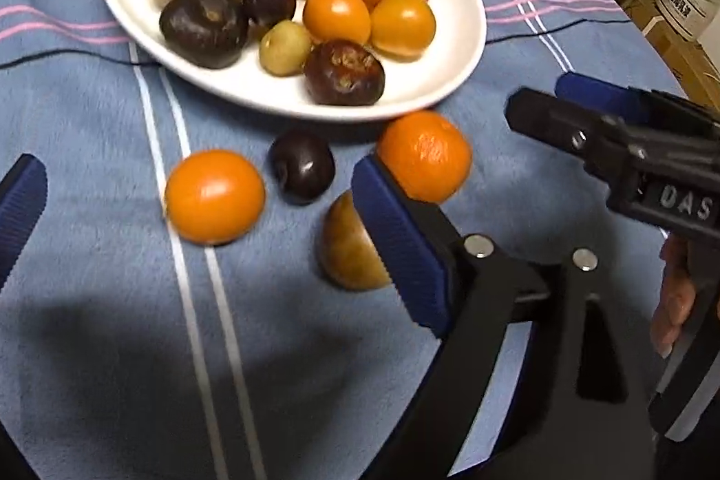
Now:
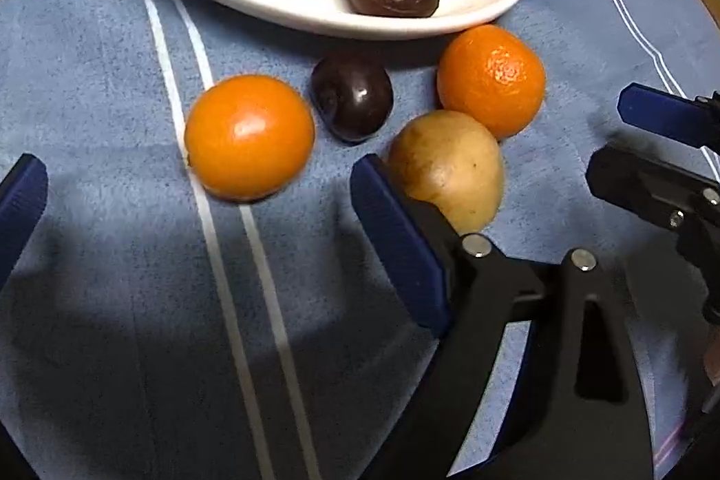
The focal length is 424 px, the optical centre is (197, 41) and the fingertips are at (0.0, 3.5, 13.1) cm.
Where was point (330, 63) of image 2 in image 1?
[284, 141]
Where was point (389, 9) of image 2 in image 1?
[337, 99]
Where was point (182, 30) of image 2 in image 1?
[167, 108]
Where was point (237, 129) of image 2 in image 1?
[204, 189]
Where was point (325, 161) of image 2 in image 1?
[276, 218]
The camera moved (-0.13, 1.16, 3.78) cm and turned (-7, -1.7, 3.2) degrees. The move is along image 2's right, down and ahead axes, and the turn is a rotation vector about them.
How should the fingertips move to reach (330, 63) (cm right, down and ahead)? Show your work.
Match in image 1: (284, 141)
Lens distortion: small
Corrected for the turn = (284, 141) rotated by (7, 1.7, -3.2) degrees = (299, 83)
Parallax in x = 299 - 330 = -31 px
Pixels from centre = 299 - 197 = 102 px
Depth = (focal length × move right - pixels from centre × move ahead) / parallax = (424 × (-0.13) - 102 × 3.78) / (-31) = (-55.12 - 385.56) / (-31) = -440.68 / (-31) = 14.2 cm
Right of the camera ≈ 4.6 cm
Down from the camera ≈ 0.7 cm
Offset = (right, down, depth) - fingertips = (4.6, 0.7, 14.2) - (0.0, 3.5, 13.1) = (4.6, -2.8, 1.1) cm
Between the fingers? no
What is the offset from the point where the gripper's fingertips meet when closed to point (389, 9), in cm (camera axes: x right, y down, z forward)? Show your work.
Match in image 1: (337, 99)
Lens distortion: too large to triangulate
Estimated depth ≈ 14.5 cm
Right of the camera ≈ 7.1 cm
Down from the camera ≈ -1.2 cm
Offset = (right, down, depth) - fingertips = (7.1, -1.2, 14.5) - (0.0, 3.5, 13.1) = (7.1, -4.7, 1.4) cm
Between the fingers? no
